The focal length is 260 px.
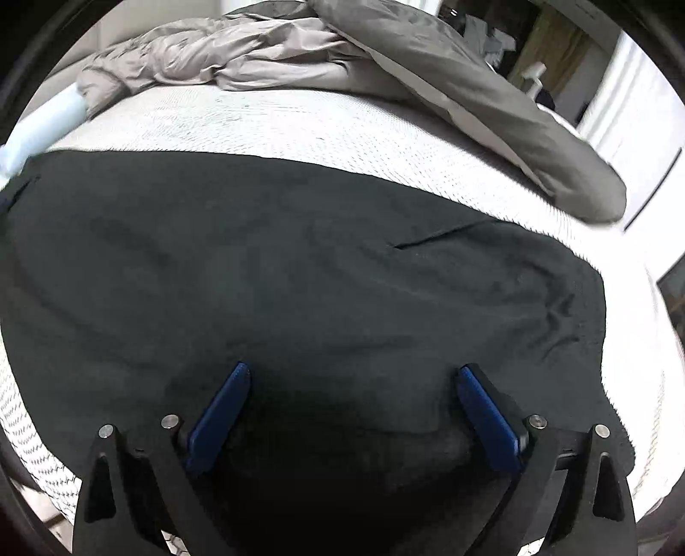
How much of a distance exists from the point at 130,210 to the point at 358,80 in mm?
613

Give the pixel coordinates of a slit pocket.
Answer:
[433,240]

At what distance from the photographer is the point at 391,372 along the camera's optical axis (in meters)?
0.13

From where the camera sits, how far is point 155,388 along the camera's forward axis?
0.337ft

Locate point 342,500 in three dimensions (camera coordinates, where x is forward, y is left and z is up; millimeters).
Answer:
(89, 3, -93)

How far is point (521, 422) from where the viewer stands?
2.65 inches

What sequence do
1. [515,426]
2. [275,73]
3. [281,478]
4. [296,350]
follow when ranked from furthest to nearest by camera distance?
[275,73] > [296,350] > [281,478] > [515,426]

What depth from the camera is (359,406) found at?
0.382 feet

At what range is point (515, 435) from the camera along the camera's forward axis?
62 millimetres

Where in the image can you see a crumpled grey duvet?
(300, 56)

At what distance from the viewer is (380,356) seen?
0.13 meters

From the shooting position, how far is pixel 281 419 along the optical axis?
0.357 ft

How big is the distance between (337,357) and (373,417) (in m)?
0.04

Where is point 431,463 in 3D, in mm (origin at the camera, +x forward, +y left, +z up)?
(100, -38, -82)

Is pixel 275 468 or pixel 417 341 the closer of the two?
pixel 275 468

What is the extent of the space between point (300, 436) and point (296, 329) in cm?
5.7

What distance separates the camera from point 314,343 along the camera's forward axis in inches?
5.30

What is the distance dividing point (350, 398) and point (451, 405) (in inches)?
2.04

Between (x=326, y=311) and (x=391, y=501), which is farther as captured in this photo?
(x=326, y=311)
